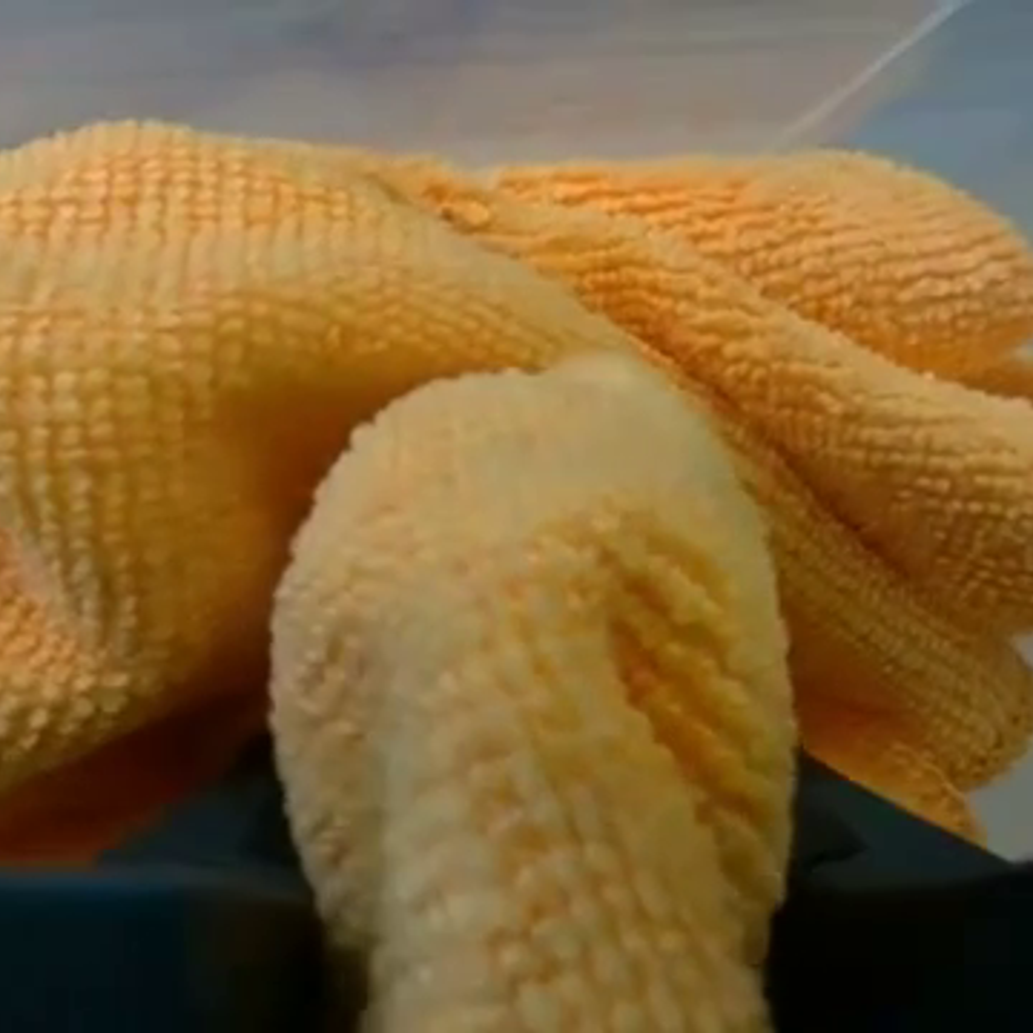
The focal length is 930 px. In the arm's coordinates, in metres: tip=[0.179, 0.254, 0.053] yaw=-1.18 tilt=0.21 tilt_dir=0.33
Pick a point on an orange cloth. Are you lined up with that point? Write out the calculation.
Orange cloth: at (354, 546)
Spot straight below the gripper: (505, 687)
Gap right in the image ≈ -0.015 m
Gap up in the image ≈ 0.024 m
Image right, in the arm's axes = (cos(yaw), sin(yaw)) = (cos(-1.18), sin(-1.18)) = (0.381, -0.925)
Image up, in the arm's axes = (-sin(yaw), cos(yaw)) = (0.925, 0.381)
Move = gap right · image right + gap up · image up = -0.015 · (0.381, -0.925) + 0.024 · (0.925, 0.381) = (0.016, 0.023) m
Goal = tip + move = (0.179, 0.254) + (0.016, 0.023) = (0.195, 0.277) m
Distance to move = √(0.016² + 0.023²) = 0.028 m
Lined up (within 0.02 m)? 0.028 ≥ 0.02, so no
